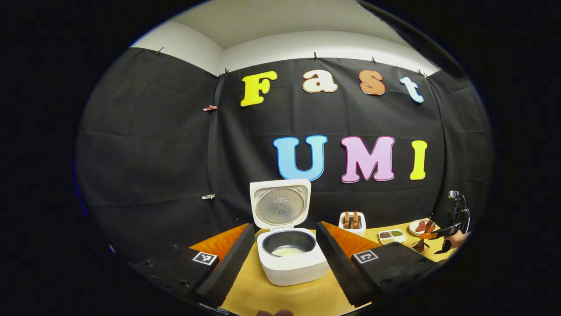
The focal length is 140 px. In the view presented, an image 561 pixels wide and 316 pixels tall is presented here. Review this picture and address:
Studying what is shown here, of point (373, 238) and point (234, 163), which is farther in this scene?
point (234, 163)

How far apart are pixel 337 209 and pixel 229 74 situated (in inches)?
58.46

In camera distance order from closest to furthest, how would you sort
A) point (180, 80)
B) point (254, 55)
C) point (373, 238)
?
point (373, 238)
point (180, 80)
point (254, 55)

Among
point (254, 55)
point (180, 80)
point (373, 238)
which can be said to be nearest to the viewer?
point (373, 238)

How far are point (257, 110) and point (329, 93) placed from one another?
1.665 feet

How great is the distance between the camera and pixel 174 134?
684 mm

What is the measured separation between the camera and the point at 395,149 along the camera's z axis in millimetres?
674

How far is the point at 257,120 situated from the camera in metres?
0.913

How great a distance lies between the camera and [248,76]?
3.042ft

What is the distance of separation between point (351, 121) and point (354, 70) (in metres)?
0.477

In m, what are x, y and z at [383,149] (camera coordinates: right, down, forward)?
(0.638, -0.072, 0.698)

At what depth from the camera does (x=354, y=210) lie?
75.2 cm

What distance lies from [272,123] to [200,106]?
587mm

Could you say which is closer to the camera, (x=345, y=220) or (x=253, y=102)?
(x=345, y=220)

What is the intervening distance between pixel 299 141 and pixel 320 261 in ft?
2.358

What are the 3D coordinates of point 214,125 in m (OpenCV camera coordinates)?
(-0.504, -0.302, 0.971)

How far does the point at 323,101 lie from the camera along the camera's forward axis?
2.619ft

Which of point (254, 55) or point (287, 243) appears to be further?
point (254, 55)

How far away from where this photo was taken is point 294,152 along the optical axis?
2.800ft

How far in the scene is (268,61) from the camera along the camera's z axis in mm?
898

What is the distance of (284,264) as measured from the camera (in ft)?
0.951

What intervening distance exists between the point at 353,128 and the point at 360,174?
322 mm

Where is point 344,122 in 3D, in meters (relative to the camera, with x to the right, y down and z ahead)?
(0.393, -0.261, 0.770)
